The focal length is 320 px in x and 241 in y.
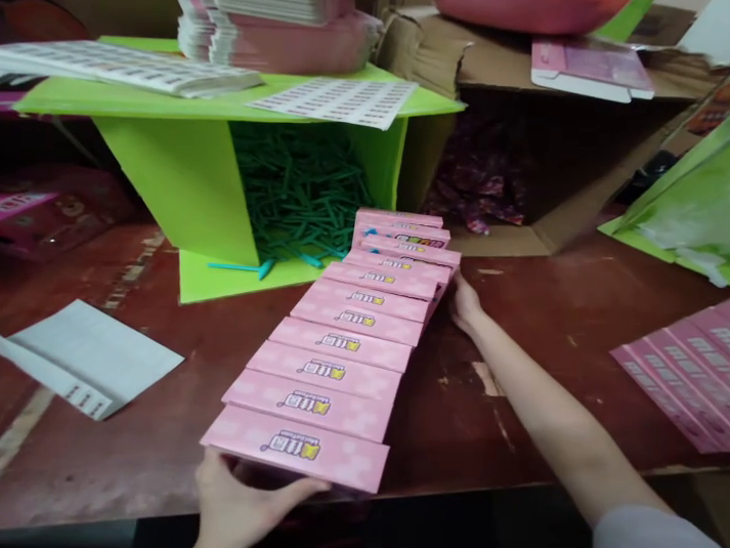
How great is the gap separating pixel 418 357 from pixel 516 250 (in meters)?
0.398

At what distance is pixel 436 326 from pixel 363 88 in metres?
0.466

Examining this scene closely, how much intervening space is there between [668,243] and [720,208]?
12.1cm

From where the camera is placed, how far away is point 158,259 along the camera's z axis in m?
0.627

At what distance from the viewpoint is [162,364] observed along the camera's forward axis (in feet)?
1.509

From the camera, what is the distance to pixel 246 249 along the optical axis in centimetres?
56.8

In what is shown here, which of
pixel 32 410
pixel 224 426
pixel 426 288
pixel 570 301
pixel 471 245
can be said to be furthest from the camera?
pixel 471 245

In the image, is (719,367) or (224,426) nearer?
(224,426)

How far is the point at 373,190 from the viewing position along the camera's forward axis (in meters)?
0.734

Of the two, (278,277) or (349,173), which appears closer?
(278,277)

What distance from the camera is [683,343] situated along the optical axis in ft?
1.388

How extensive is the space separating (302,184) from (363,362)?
57.7cm

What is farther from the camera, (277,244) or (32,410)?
(277,244)

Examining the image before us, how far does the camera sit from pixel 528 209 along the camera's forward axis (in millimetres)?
786

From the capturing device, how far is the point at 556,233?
0.667m

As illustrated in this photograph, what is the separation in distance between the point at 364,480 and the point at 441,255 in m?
0.306

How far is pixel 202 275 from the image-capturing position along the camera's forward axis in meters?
0.587

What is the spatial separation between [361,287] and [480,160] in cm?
64.0

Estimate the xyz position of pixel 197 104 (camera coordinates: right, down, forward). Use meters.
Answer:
(-0.166, -0.221, 0.325)

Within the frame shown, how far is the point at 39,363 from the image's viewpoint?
0.447 meters

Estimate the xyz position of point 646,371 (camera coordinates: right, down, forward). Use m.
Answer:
(0.420, 0.191, 0.473)

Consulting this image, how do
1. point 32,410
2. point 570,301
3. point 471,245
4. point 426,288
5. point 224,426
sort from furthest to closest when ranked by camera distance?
point 471,245 > point 570,301 > point 32,410 > point 426,288 > point 224,426

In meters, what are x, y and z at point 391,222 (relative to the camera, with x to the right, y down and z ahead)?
(0.039, -0.098, 0.465)
